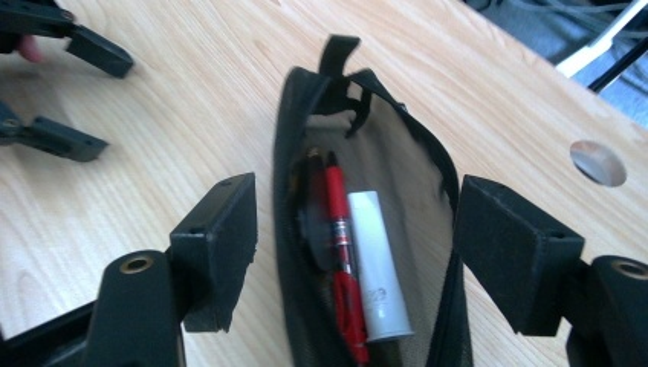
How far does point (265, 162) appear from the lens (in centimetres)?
24.2

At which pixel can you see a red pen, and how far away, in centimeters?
(341, 230), 21.1 centimeters

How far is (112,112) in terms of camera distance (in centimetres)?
24.7

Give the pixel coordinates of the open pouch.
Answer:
(427,190)

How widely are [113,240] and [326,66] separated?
17.1 cm

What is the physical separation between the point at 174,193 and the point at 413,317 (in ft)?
0.565

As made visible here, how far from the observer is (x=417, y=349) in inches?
7.57

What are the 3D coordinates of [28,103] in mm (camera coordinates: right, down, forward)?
(-215, -59, 240)

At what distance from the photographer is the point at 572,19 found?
1.582 m

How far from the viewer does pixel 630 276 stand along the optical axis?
6.1cm

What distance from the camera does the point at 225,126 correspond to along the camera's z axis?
0.833ft

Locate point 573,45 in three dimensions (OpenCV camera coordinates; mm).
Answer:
(1127, -624, 1476)

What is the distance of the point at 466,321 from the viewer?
5.50 inches

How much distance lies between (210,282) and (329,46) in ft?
0.559

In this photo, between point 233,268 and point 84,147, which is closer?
point 233,268

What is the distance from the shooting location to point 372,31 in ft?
1.113

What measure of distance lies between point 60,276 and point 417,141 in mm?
215

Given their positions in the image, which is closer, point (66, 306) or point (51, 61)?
point (66, 306)

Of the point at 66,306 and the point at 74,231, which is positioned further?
the point at 74,231
